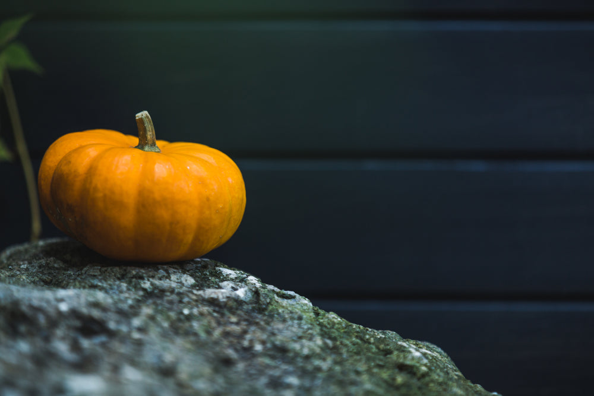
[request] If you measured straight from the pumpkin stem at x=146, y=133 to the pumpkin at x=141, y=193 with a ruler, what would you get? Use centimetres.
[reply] 3.5 cm
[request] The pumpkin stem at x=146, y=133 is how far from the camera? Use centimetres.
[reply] 25.7 cm
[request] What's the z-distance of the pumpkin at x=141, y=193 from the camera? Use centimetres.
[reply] 23.6 cm
